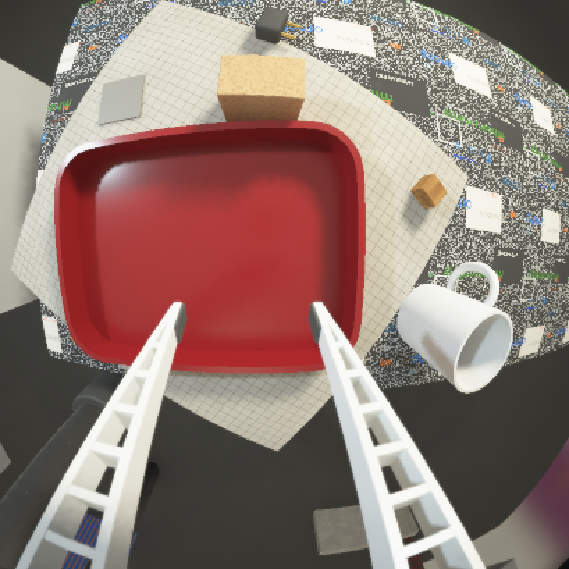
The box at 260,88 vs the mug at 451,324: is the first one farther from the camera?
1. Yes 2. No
2
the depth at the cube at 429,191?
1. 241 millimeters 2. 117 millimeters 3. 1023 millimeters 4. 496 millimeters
1
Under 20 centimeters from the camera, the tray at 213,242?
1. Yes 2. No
2
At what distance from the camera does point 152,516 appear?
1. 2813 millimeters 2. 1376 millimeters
2
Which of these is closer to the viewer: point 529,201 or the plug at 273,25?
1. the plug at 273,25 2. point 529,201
1
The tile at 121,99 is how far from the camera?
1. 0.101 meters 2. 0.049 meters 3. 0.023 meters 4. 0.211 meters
4
